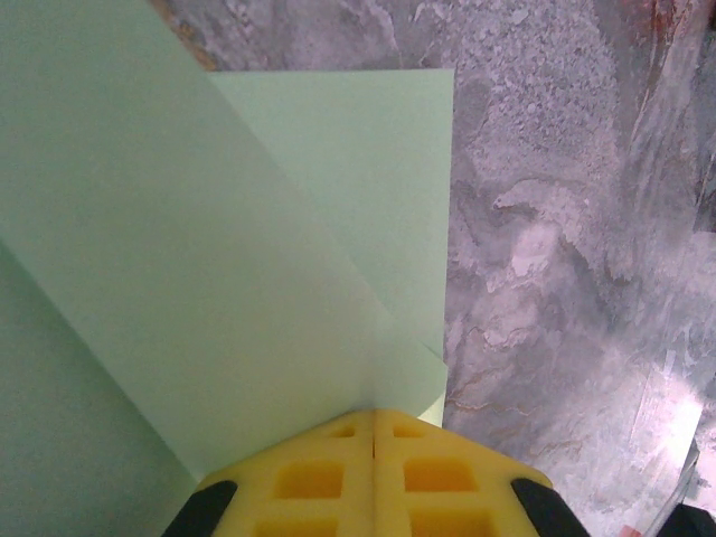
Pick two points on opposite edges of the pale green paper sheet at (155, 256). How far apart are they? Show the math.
Physical size ≈ 3.3 cm
Opposite edges: (72, 325), (272, 161)
Apparent size = √((272 − 72)² + (325 − 161)²) = 259 px
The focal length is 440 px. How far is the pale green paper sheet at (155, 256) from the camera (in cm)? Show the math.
Distance = focal length × physical size ÷ apparent size = 440 × 3.3 ÷ 259 = 5.6 cm
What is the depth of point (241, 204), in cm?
6.1
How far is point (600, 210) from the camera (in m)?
0.15
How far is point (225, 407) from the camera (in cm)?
6.9
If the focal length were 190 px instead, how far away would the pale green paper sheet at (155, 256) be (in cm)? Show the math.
Distance = focal length × physical size ÷ apparent size = 190 × 3.3 ÷ 259 = 2.4 cm
